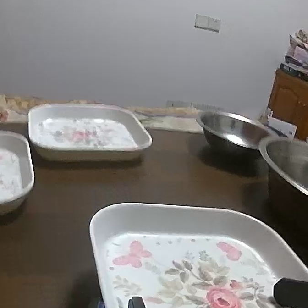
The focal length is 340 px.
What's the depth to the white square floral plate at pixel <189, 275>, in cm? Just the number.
19.2

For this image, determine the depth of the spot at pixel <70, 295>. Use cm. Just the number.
20.9

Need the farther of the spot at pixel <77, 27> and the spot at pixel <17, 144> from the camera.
spot at pixel <77, 27>

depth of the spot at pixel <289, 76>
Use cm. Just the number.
219.9

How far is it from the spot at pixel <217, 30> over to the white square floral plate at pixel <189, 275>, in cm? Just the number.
219.3

